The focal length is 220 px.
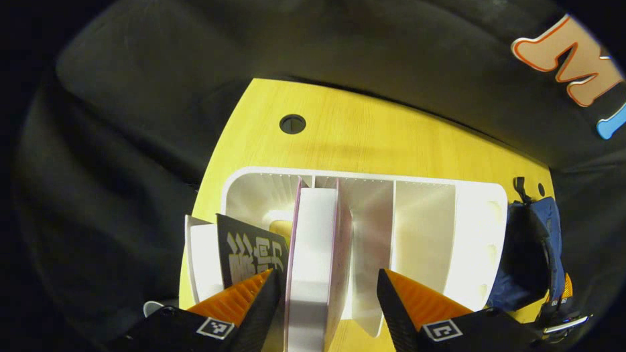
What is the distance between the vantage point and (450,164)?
416mm

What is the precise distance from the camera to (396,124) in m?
0.450

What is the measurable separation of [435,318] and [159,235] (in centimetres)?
82.3

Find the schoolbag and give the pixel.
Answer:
[539, 250]

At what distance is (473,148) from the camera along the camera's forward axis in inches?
17.37

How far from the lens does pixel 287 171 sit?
0.189 m

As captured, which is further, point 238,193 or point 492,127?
point 492,127

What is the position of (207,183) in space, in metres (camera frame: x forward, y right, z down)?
(0.364, -0.196, 0.013)

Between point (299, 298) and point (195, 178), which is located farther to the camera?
point (195, 178)

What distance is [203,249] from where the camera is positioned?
0.116 meters

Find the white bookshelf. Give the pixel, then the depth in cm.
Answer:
(432, 223), 23.6 cm

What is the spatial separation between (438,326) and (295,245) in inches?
3.76

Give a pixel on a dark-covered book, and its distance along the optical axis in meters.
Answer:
(248, 253), 0.151 meters

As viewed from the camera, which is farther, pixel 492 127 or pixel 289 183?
pixel 492 127

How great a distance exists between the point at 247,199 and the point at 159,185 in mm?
501

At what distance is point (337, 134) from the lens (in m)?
0.430

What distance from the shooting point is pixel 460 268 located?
0.638 ft

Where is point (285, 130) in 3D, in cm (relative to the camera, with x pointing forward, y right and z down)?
(42.8, -5.6, -10.7)

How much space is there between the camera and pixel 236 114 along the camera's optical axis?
0.436 metres

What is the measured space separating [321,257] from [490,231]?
0.234m

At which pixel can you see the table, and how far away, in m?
[358,136], 0.431 m

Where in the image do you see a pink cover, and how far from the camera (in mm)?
[315, 264], 119 mm
